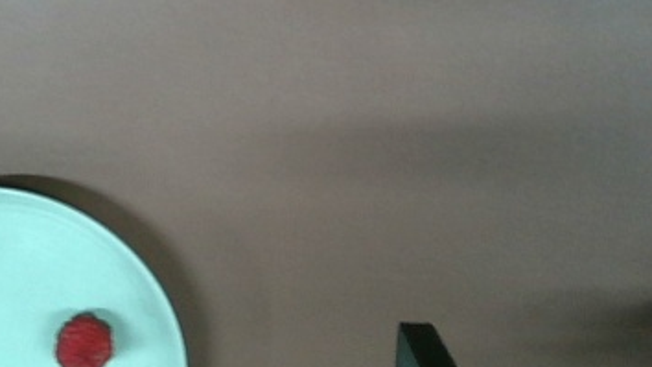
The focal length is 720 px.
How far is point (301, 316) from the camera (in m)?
0.38
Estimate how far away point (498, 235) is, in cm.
36.9
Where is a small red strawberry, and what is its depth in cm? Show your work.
Location: (85, 338)
Endpoints: (62, 366), (105, 323)
Apparent size = √((105 - 62)² + (366 - 323)²) = 61 px
True size ≈ 2.9 cm
Distance = focal length · true size / apparent size = 720 · 2.9 / 61 = 34.2 cm
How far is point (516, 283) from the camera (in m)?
0.37
